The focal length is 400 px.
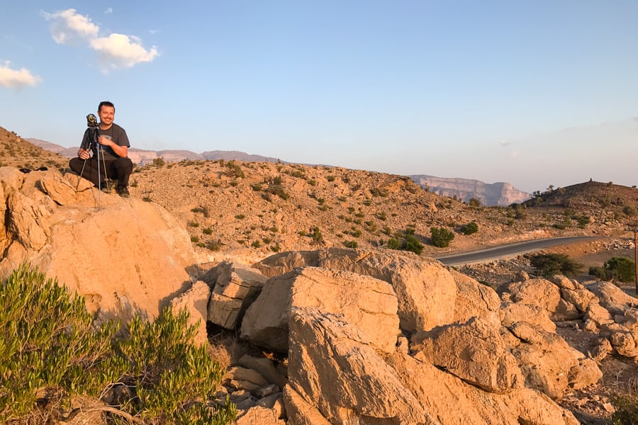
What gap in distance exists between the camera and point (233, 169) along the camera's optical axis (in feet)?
135

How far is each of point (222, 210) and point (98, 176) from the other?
24489 millimetres

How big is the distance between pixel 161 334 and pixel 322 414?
2401mm

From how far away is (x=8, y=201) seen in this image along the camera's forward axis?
6551 mm

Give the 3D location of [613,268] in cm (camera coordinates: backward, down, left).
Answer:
(-2770, 386, -2046)

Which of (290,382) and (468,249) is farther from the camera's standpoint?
(468,249)

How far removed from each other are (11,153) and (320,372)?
48997 mm

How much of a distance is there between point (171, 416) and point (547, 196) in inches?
3278

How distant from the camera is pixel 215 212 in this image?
102 feet

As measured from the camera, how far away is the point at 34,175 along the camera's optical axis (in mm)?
7582

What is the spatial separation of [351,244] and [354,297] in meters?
24.5

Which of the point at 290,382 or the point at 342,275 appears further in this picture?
the point at 342,275

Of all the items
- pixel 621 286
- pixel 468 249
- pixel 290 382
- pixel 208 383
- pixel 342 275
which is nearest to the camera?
pixel 208 383

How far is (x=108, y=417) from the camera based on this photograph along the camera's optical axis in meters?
4.74

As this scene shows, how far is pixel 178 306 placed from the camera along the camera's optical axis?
23.2 feet

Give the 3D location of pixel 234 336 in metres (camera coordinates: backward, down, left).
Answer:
(-7.56, 2.36, 1.59)

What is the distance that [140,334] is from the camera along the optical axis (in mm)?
5008

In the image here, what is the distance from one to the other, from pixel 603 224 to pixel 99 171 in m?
58.6

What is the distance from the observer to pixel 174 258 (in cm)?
837

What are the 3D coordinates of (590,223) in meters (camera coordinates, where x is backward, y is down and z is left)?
(-50.25, 1.38, -34.25)

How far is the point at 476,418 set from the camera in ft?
19.5

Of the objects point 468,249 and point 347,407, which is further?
point 468,249

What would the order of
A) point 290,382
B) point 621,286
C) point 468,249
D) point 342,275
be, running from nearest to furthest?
point 290,382
point 342,275
point 621,286
point 468,249
